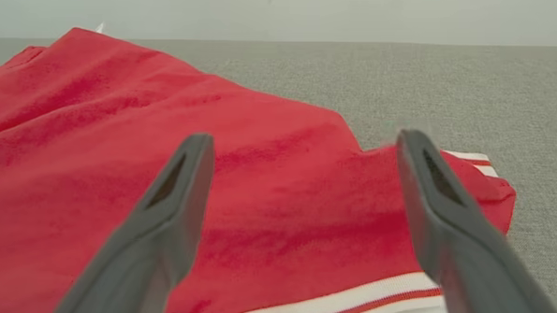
(1) Quick one: depth of the garment at (50, 172)?
(A) 55.2 cm (B) 28.1 cm
Solution: B
(2) The point at (256, 88) — depth?
(A) 24.7 cm (B) 39.7 cm
Solution: B
(3) Depth of the point at (311, 261) from the viewer?
(A) 12.0 cm (B) 8.5 cm (C) 16.8 cm (D) 23.6 cm
Solution: D
(4) How far away from the viewer does the point at (554, 21) sit?
(A) 13.4 cm (B) 28.7 cm (C) 61.3 cm
Solution: C
(5) i need the depth for the point at (336, 239)
(A) 40.8 cm (B) 23.9 cm
Solution: B
(6) The point at (25, 82): more than 20 cm from the lens or not?
(A) No (B) Yes
Solution: B
(7) What's the distance from my viewpoint to the point at (241, 270)?
(A) 44.9 cm (B) 23.2 cm
Solution: B
